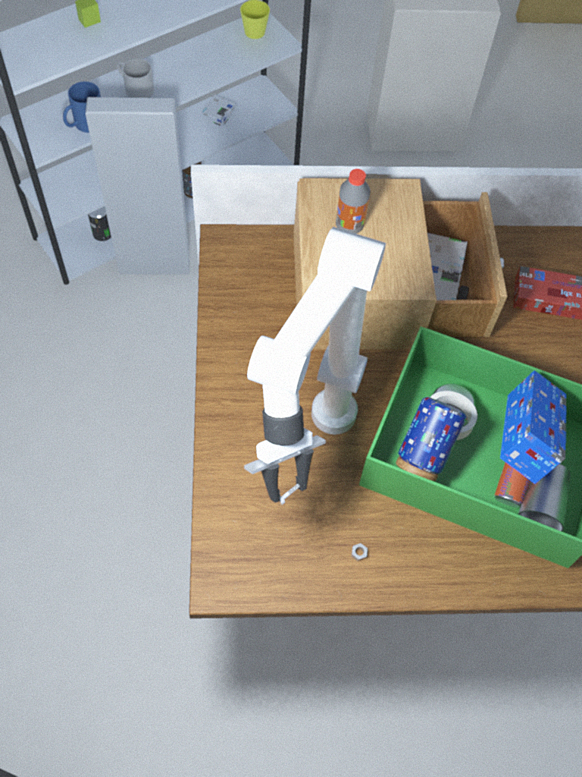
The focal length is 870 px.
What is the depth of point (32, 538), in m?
2.319
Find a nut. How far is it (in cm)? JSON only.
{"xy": [361, 548], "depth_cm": 155.5}
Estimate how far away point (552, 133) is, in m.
3.142
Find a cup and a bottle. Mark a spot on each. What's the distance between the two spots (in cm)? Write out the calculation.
Cup: at (548, 498), depth ≈ 152.0 cm
Bottle: at (353, 202), depth ≈ 161.5 cm
Difference across the image ≈ 63.0 cm
Depth difference = 161.5 - 152.0 = 9.5 cm
Distance = √(difference across the image² + depth difference²) = √(63.0² + 9.5²) = 63.7 cm
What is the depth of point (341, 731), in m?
2.115
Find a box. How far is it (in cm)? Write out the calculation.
Location: (534, 427)
Edges: (505, 423), (564, 430)
Size in pixels = √((564 - 505)² + (430 - 423)²) = 59 px
Real size ≈ 10.1 cm
Depth = focal length · real size / size in pixels = 870 · 10.1 / 59 = 148.9 cm
